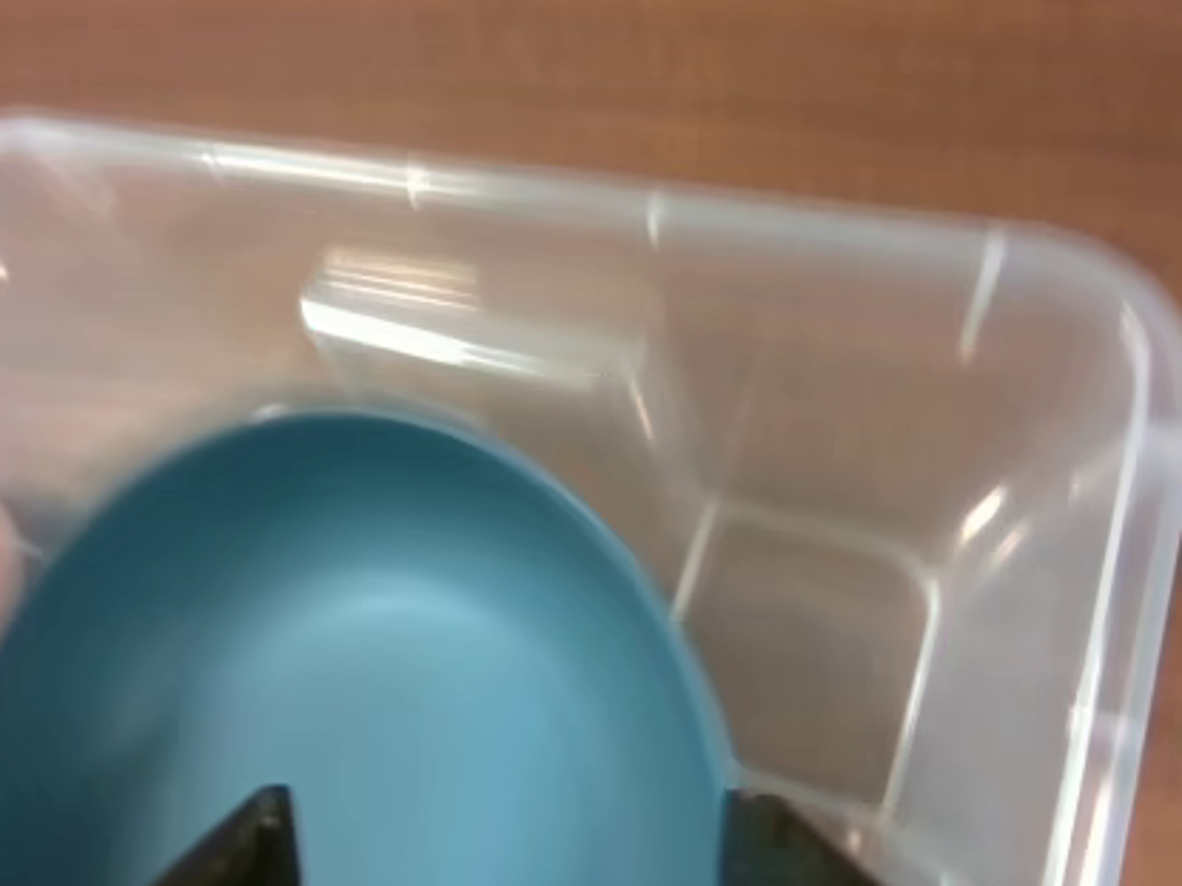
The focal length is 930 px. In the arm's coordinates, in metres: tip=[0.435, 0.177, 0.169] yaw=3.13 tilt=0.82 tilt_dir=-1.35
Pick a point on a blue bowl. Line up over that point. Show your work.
Blue bowl: at (346, 693)
Where the gripper would land: (669, 839)
Gap right in the image ≈ -0.093 m
Gap up in the image ≈ 0.039 m
Image right, in the arm's axes = (cos(yaw), sin(yaw)) = (cos(3.13), sin(3.13)) = (-1.000, 0.012)
Image up, in the arm's axes = (-sin(yaw), cos(yaw)) = (-0.012, -1.000)
Move = gap right × image right + gap up × image up = -0.093 × (-1.000, 0.012) + 0.039 × (-0.012, -1.000) = (0.093, -0.040) m
Target = tip + move = (0.435, 0.177) + (0.093, -0.040) = (0.528, 0.137) m
Length of the move = √(0.093² + (-0.040)²) = 0.101 m
Lined up to begin with (within 0.02 m)? 0.101 ≥ 0.02, so no
